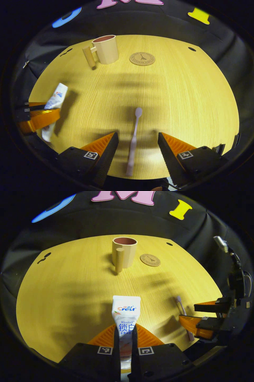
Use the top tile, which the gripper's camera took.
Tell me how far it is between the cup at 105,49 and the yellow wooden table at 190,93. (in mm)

About 289 millimeters

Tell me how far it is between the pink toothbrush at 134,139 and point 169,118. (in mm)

About 89 millimeters

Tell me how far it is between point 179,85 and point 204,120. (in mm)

About 131 millimeters

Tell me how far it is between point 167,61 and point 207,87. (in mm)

About 179 millimeters

